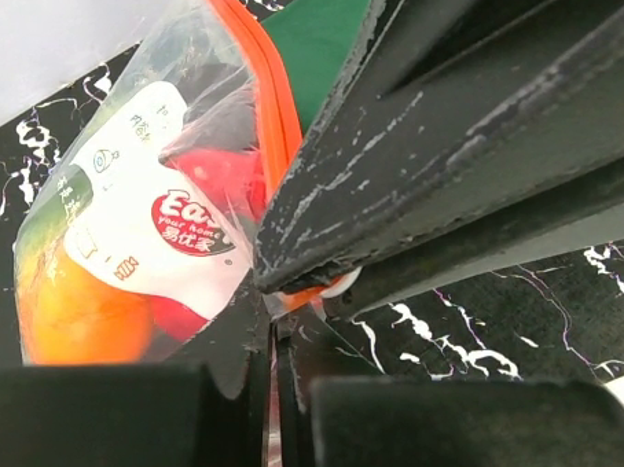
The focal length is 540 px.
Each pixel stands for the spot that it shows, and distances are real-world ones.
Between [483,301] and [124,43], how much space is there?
0.385m

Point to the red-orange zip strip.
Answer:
[261,73]

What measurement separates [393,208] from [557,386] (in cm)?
3.6

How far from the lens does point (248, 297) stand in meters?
0.118

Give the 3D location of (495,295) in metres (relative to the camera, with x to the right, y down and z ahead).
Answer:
(0.112, 0.038, 0.335)

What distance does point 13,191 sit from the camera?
0.426m

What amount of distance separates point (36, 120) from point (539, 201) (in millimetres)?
481

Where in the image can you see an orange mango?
(70,316)

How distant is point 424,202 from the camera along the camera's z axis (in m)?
0.068

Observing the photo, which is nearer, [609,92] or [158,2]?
[609,92]

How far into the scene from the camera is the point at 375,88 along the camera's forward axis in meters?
0.080

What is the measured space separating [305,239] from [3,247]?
397 millimetres

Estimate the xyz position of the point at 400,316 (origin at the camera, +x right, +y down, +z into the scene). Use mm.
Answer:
(55, 51, 337)

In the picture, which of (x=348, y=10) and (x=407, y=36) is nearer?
(x=407, y=36)

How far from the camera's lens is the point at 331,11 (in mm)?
444

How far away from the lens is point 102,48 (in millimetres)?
475

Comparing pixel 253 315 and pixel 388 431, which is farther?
pixel 253 315

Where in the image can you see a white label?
(153, 228)

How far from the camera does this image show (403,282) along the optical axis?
0.095 meters

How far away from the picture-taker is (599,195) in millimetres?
77
